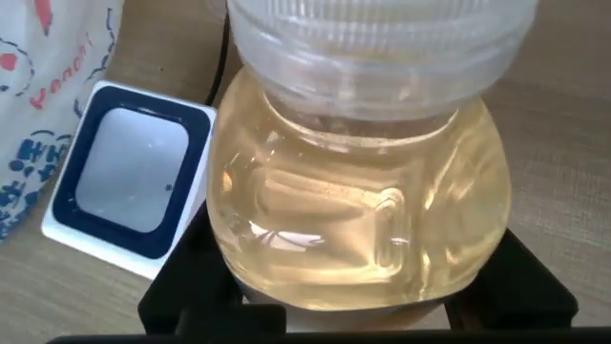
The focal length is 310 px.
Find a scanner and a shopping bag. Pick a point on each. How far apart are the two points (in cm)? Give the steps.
Scanner: at (129, 186), depth ≈ 18.6 cm
Shopping bag: at (38, 77), depth ≈ 20.7 cm
Gap across the image ≈ 10.2 cm
Depth gap = 20.7 - 18.6 = 2.1 cm
Total distance = √(gap across the image² + depth gap²) = √(10.2² + 2.1²) = 10.4 cm
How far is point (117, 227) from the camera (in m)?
0.179
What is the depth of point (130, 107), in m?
0.196
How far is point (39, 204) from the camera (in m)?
0.245
